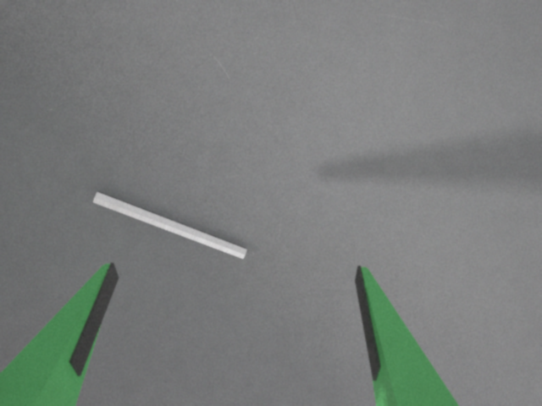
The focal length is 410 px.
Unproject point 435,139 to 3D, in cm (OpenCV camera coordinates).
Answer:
(6.6, -2.5, 16.2)

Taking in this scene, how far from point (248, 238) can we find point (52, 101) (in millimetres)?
102

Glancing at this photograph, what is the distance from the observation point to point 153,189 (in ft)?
0.599

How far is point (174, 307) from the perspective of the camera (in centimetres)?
23.5

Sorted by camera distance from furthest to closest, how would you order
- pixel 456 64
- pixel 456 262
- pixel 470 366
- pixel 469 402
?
1. pixel 469 402
2. pixel 470 366
3. pixel 456 262
4. pixel 456 64

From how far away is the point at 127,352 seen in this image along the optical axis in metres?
0.266

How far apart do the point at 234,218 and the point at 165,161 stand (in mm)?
41

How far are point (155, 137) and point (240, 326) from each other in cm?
13.1

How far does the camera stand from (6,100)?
6.24 inches

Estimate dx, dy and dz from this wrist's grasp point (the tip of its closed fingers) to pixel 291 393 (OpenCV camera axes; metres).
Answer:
(0.027, 0.113, 0.153)

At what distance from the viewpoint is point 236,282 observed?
0.220 metres

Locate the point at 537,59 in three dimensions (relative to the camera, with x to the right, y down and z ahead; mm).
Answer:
(93, -50, 142)

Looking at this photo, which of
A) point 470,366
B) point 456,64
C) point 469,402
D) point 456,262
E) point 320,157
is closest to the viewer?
point 456,64

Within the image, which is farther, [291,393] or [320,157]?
[291,393]

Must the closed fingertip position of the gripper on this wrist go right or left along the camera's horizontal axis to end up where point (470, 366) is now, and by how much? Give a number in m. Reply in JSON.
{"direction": "right", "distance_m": 0.140}

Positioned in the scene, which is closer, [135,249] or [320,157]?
[320,157]

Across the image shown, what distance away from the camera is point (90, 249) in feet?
0.683

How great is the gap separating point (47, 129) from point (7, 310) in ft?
0.453

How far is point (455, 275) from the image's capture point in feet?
0.689

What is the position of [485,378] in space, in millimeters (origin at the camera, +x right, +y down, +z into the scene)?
(142, 116, 270)

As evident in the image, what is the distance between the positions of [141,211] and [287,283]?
0.278 ft

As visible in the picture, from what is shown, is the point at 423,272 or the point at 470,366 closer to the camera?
the point at 423,272

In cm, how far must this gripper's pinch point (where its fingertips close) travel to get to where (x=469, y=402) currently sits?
24.6

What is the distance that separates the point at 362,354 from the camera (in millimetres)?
258

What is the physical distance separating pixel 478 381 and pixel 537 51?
22.1 centimetres

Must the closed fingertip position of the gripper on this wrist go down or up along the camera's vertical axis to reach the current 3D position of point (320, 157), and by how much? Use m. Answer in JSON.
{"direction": "up", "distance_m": 0.042}

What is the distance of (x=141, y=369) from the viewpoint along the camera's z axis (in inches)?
10.94
